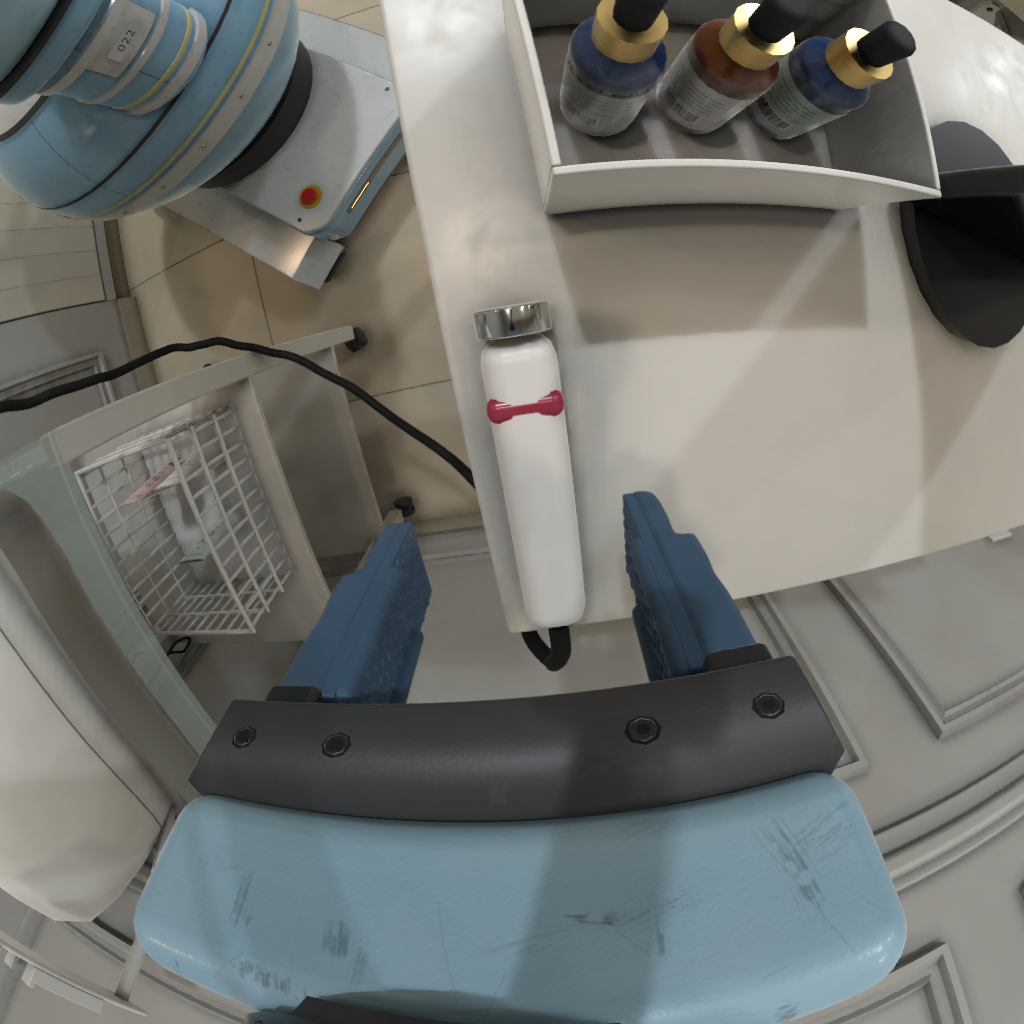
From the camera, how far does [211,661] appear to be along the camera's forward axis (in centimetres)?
80.3

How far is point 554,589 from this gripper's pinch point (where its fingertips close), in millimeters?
82

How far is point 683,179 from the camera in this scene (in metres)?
0.123

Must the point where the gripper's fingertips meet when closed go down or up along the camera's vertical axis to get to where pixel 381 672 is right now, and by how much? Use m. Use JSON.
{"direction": "down", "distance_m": 0.028}

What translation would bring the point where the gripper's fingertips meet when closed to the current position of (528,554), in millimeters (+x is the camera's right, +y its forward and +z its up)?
(5, 68, -9)

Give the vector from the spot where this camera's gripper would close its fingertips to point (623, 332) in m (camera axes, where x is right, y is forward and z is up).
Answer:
(0.047, 0.047, 0.092)

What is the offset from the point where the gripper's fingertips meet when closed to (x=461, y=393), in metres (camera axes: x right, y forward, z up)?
(-0.027, 0.062, 0.066)

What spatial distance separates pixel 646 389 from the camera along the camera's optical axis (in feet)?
0.693

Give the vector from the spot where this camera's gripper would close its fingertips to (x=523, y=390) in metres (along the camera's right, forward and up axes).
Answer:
(0.001, 0.033, 0.059)

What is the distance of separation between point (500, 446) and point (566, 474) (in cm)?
3.1

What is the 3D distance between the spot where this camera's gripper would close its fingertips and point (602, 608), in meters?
0.133

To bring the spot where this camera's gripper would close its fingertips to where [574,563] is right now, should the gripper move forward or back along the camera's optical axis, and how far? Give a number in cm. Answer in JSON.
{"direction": "forward", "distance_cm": 7.2}

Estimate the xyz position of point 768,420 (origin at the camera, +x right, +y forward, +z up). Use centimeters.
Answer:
(13.0, 21.4, 4.6)

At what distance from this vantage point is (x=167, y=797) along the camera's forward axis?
363 millimetres

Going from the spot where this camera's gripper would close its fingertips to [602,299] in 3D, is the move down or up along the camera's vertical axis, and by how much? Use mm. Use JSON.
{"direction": "up", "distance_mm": 105}

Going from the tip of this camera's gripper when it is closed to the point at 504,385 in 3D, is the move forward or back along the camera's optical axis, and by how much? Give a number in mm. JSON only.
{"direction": "forward", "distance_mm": 32}

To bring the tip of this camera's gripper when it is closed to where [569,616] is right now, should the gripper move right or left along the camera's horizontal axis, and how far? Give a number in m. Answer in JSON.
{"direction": "right", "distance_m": 0.026}

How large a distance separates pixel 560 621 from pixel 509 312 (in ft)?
0.495

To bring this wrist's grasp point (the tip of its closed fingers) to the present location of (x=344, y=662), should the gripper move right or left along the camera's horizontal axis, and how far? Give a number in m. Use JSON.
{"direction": "left", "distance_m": 0.038}

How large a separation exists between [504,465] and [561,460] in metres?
0.025
